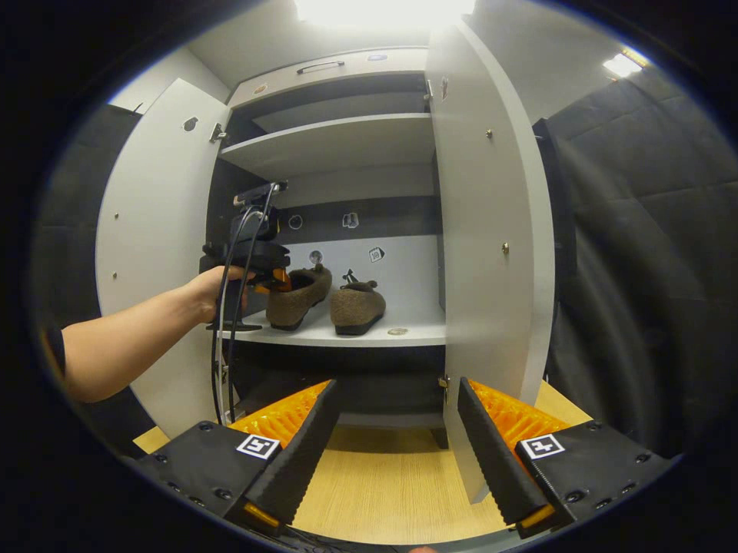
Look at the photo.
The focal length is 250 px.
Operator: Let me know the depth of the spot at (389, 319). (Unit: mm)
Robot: Roughly 504mm.
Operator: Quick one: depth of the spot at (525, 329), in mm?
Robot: I'd estimate 109mm.
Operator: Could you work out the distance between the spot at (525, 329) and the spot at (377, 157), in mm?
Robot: Best guess: 564mm.
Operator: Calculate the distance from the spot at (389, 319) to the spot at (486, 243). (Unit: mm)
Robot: ~364mm
